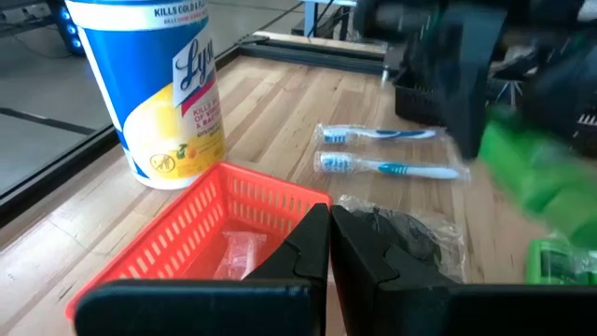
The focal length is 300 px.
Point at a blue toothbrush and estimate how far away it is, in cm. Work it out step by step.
Pixel: (332, 161)
Opposite edges: (314, 161), (454, 169)
Size in the image = sqrt((454 - 314)^2 + (169 - 161)^2) = 140 px
Actual size ≈ 16.5 cm
Depth = focal length * actual size / size in the image = 300 * 16.5 / 140 = 35.4 cm
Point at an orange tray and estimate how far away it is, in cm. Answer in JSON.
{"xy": [237, 199], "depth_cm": 27.8}
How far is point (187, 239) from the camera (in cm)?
24.8
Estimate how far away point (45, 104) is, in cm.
228.6
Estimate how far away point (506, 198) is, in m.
0.328
